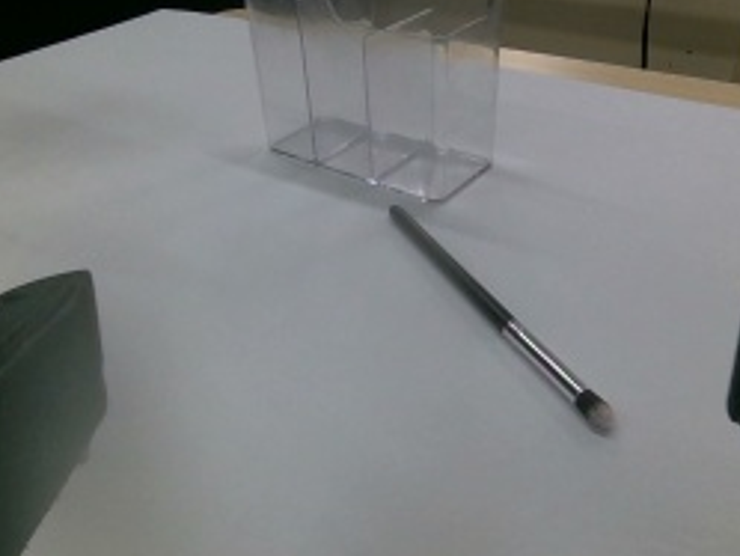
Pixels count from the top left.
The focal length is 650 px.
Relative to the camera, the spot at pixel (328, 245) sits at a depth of 30.5 centimeters.
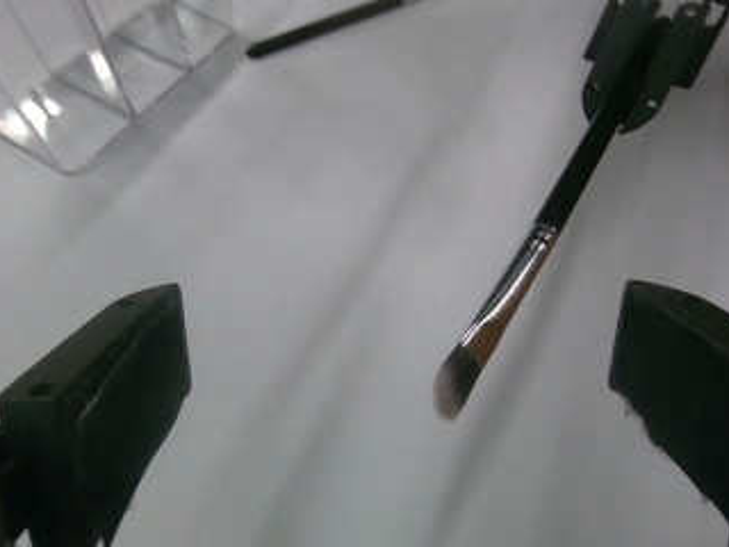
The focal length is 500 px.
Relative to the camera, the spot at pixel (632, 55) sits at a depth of 15.2 centimeters.
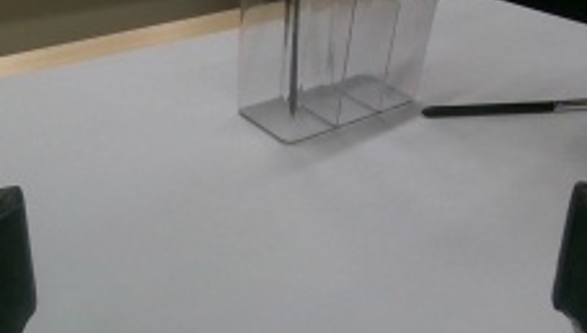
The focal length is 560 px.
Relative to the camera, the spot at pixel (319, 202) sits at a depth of 31.2 centimeters.
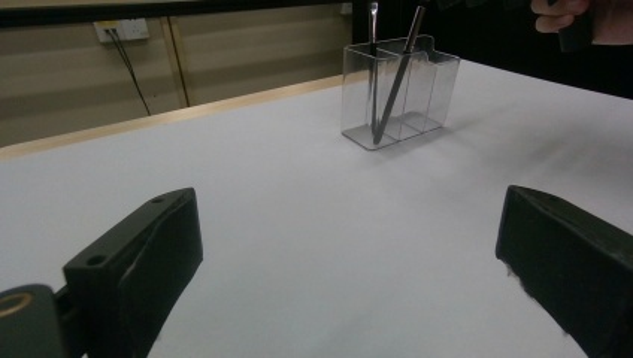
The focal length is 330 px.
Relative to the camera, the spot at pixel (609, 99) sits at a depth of 48.8 centimeters.
